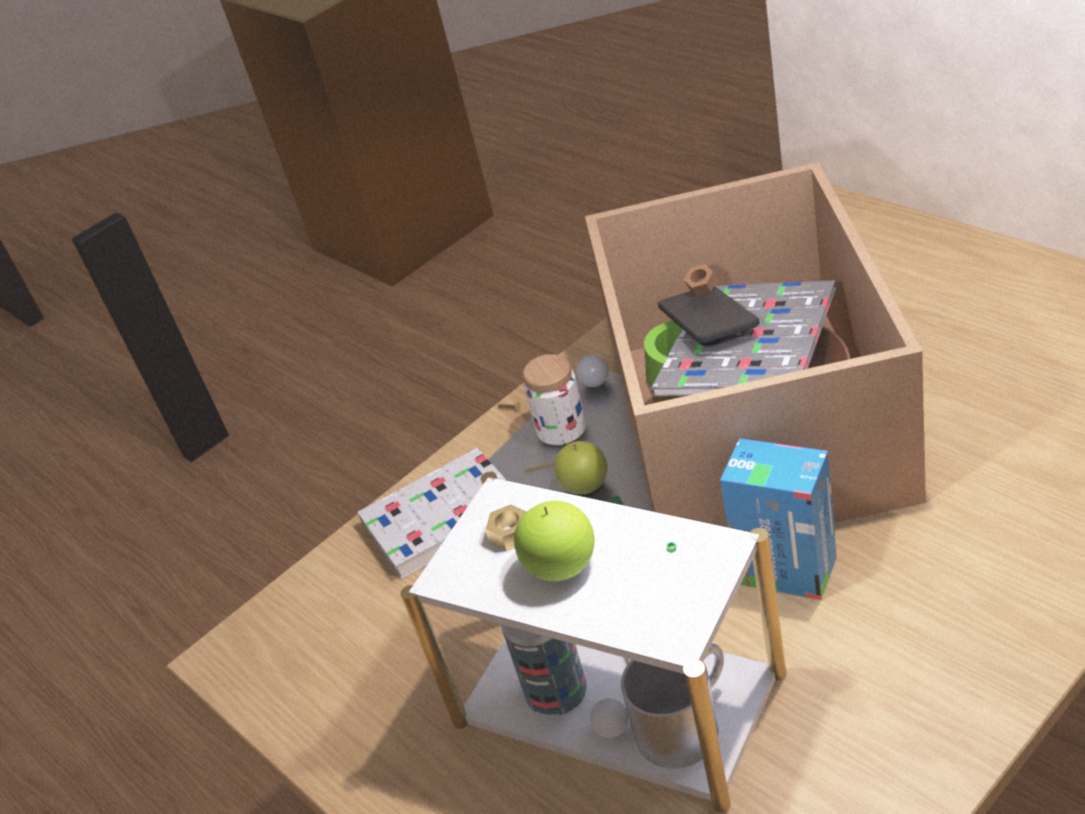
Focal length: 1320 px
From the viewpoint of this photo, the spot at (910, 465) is 1.44 meters away.
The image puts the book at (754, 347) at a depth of 1.49 meters.
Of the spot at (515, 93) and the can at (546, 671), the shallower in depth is the can at (546, 671).
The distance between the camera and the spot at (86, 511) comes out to 2.85 meters.
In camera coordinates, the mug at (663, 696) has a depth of 1.33 meters.
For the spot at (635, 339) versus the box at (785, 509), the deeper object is the spot at (635, 339).
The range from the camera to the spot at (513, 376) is 2.90 meters.
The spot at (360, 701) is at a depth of 1.43 meters.
